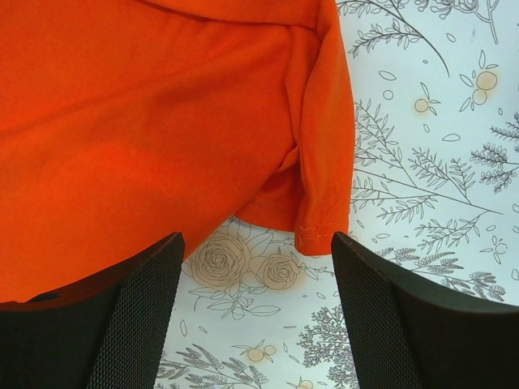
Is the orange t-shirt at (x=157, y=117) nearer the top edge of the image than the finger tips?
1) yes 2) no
1
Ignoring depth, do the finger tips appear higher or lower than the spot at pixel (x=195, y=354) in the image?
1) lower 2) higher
2
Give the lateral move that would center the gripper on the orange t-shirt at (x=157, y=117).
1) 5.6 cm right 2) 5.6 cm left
2
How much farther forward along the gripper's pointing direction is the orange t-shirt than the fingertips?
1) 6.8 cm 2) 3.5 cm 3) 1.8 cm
1
